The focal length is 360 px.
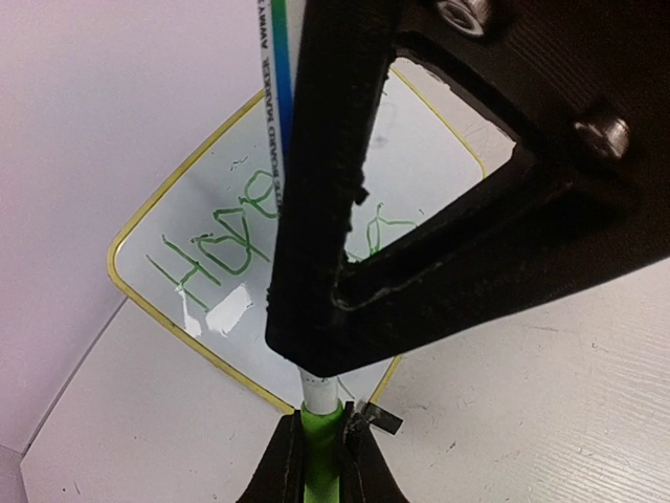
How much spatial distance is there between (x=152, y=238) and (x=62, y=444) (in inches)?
18.88

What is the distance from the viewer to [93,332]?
0.538 m

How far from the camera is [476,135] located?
41.5 cm

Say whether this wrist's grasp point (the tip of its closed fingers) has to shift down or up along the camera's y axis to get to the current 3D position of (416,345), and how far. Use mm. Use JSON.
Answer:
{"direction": "up", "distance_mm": 35}

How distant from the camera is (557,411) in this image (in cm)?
20.3

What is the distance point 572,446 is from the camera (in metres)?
0.182

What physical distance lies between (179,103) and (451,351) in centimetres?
57.2

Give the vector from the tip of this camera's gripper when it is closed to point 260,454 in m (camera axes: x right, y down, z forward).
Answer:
(-0.060, 0.138, 0.190)

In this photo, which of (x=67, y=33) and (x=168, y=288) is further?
(x=67, y=33)

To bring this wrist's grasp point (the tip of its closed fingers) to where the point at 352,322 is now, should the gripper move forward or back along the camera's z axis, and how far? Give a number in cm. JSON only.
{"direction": "back", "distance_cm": 3.6}

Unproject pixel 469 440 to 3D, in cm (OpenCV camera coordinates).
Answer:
(10.6, 14.4, 22.2)

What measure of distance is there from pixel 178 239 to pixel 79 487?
0.437m

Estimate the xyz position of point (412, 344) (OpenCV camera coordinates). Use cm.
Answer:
(1.4, 1.6, 5.6)

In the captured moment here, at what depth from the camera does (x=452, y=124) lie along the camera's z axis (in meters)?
0.449

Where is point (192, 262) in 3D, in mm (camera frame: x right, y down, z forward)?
(-83, 11, 210)

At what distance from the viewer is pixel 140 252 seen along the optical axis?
0.649ft

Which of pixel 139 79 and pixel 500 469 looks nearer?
pixel 500 469

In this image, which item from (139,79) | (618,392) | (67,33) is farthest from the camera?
(139,79)

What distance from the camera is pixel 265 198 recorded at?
23.7 cm

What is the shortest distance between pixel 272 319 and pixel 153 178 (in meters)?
0.593

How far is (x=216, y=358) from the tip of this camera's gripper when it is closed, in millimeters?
133

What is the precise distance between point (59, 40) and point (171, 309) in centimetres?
50.6

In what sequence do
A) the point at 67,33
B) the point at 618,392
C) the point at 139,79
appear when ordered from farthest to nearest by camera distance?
1. the point at 139,79
2. the point at 67,33
3. the point at 618,392

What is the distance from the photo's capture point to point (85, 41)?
1.340 ft

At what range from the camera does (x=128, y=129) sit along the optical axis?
50.8cm

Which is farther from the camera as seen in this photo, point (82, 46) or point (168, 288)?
point (82, 46)

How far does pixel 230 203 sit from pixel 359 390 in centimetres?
15.9
